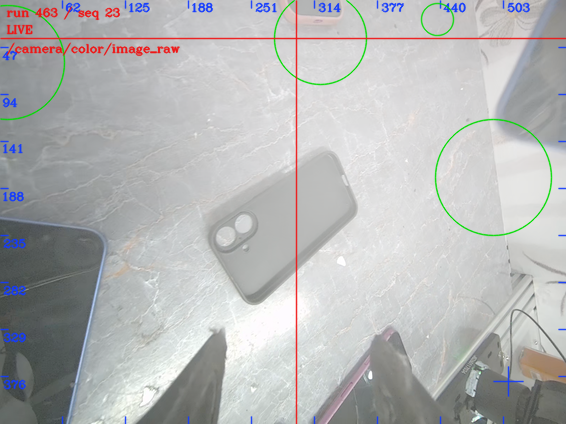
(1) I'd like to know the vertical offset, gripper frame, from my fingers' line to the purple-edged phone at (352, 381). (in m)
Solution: Shift 0.181 meters down to line up.
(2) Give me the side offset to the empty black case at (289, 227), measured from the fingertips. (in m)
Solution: My estimate is 0.006 meters left.
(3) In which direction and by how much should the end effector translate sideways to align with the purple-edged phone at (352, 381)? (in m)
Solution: Just about 0.059 meters right.
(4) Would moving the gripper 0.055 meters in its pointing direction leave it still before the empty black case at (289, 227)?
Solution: Yes.
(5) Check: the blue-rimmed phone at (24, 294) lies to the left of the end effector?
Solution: Yes.
